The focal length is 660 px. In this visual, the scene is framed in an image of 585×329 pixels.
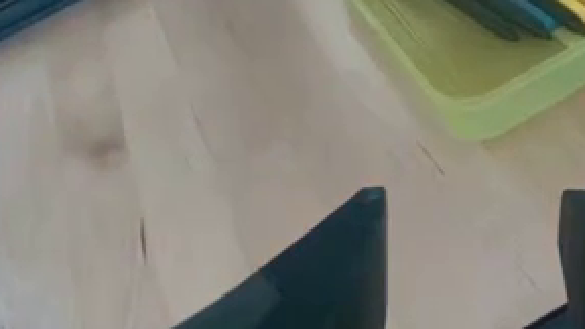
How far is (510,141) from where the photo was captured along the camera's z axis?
0.34m

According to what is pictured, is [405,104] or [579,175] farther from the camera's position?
[405,104]

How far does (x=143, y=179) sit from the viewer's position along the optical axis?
17.06 inches

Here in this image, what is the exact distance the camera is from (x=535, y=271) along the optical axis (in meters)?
0.29

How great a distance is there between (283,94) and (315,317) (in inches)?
14.51

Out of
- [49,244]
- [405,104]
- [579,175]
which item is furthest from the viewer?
[49,244]

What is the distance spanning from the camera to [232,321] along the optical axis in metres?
0.07

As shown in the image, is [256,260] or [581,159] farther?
[256,260]

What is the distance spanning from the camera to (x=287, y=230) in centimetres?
36.6

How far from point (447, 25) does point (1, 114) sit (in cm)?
34.0

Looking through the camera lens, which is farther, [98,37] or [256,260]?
[98,37]

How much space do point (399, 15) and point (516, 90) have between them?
0.13 meters

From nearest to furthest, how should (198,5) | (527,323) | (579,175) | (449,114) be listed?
(527,323), (579,175), (449,114), (198,5)

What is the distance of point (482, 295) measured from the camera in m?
0.30

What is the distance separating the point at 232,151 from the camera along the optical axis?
1.372 feet

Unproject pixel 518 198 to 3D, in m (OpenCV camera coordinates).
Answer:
(0.114, 0.017, 0.320)

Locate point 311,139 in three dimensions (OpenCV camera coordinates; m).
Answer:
(0.013, -0.016, 0.398)

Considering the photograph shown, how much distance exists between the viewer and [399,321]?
0.31 m

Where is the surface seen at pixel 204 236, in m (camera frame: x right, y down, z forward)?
(-0.047, 0.039, 0.387)

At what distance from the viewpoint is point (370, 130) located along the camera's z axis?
0.39 meters

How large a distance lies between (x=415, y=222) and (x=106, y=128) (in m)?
0.24

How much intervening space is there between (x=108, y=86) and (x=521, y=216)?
0.32 m

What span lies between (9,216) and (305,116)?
0.20 meters
